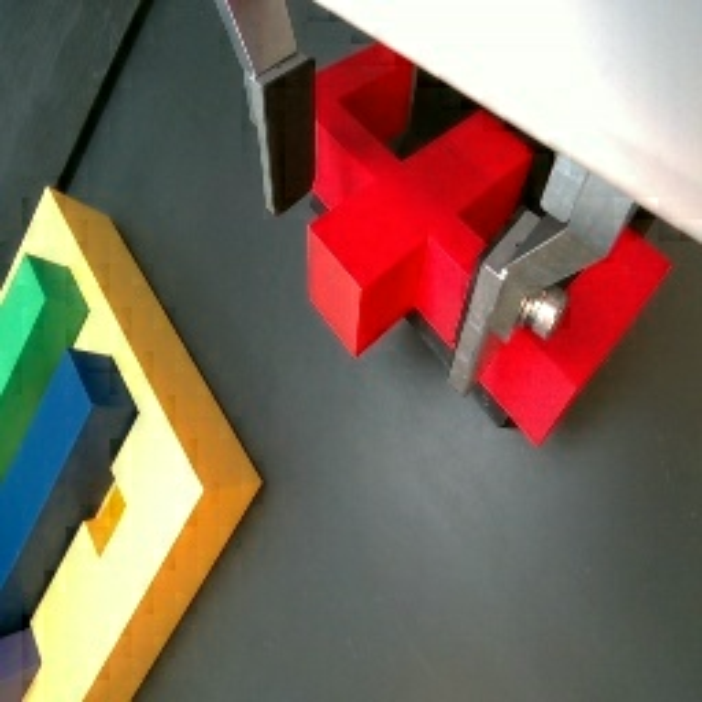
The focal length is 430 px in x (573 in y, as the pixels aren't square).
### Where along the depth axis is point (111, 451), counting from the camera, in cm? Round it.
About 25 centimeters from the camera.

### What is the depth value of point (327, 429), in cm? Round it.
About 25 centimeters.

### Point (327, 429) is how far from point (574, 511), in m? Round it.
I get 0.13 meters.

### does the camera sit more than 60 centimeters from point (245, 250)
No.

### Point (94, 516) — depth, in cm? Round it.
27 centimeters from the camera.

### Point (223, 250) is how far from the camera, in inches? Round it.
Around 12 inches.

